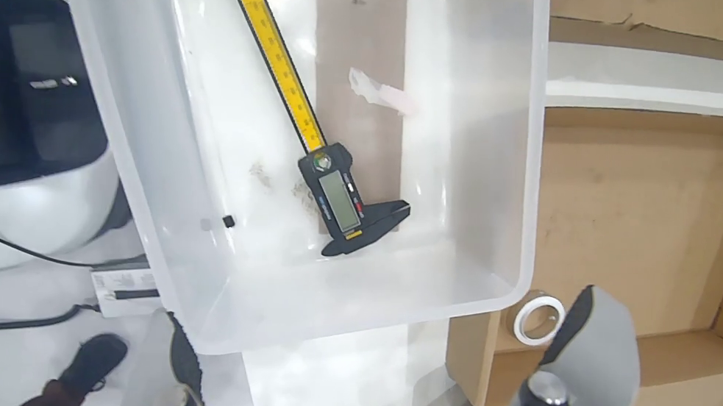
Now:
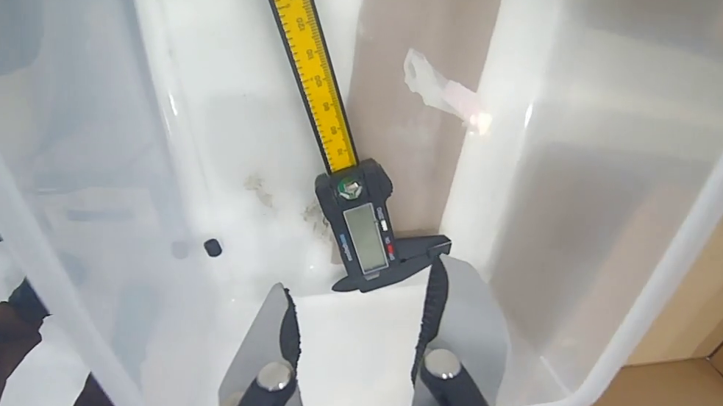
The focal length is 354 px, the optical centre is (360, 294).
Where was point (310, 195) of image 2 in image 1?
[296, 174]
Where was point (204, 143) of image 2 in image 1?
[223, 143]
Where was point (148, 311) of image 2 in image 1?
[180, 233]
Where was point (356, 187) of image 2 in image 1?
[327, 162]
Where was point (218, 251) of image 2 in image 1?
[232, 223]
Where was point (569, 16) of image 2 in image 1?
[454, 33]
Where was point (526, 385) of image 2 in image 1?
[478, 291]
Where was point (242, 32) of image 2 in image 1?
[244, 69]
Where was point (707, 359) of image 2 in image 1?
[710, 330]
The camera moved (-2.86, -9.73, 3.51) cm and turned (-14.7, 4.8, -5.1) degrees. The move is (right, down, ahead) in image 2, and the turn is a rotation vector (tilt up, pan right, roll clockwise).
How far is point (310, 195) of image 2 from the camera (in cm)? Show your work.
Match in image 1: (296, 174)
Lens distortion: small
With the camera's turn undone = (296, 174) rotated by (14.7, -4.8, 5.1) degrees = (271, 49)
Parallax in y = 49 - 195 = -146 px
Pixels from centre = 49 - 294 = -245 px
Depth = (focal length * move down - pixels from centre * move ahead) / parallax = (354 * (-9.73) - (-245) * 3.51) / (-146) = (-3444.42 - (-859.95)) / (-146) = -2584.47 / (-146) = 17.7 cm
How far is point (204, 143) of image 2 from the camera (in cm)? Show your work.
Match in image 1: (223, 143)
Lens distortion: small
With the camera's turn undone = (223, 143) rotated by (14.7, -4.8, 5.1) degrees = (182, -7)
Parallax in y = -7 - 143 = -150 px
Pixels from centre = -7 - 294 = -301 px
Depth = (focal length * move down - pixels from centre * move ahead) / parallax = (354 * (-9.73) - (-301) * 3.51) / (-150) = (-3444.42 - (-1056.51)) / (-150) = -2387.91 / (-150) = 15.9 cm
